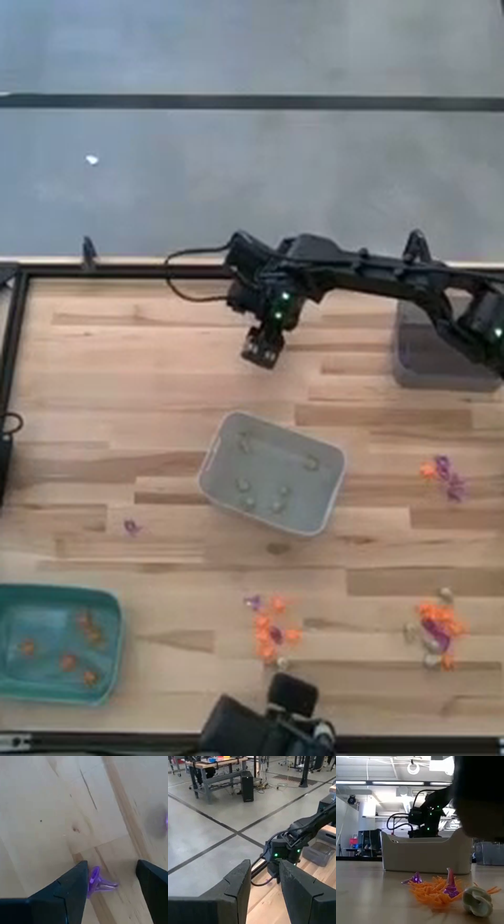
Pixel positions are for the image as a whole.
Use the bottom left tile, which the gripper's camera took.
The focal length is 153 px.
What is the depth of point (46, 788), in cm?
10.5
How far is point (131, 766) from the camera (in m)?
0.101
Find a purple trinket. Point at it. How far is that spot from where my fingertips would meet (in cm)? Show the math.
Where the fingertips would meet: pixel (116, 866), depth: about 10.9 cm
Purple trinket: pixel (97, 882), depth: about 11.1 cm
Forward = object depth - fingertip depth = 11.1 - 10.9 = 0.2 cm
Right of the fingertips: about -1.3 cm
Down from the fingertips: about 1.2 cm
Distance = sqrt(forward^2 + right^2 + down^2) = sqrt(0.2^2 + (-1.3)^2 + 1.2^2) = 1.8 cm
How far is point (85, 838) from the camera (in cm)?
10.8
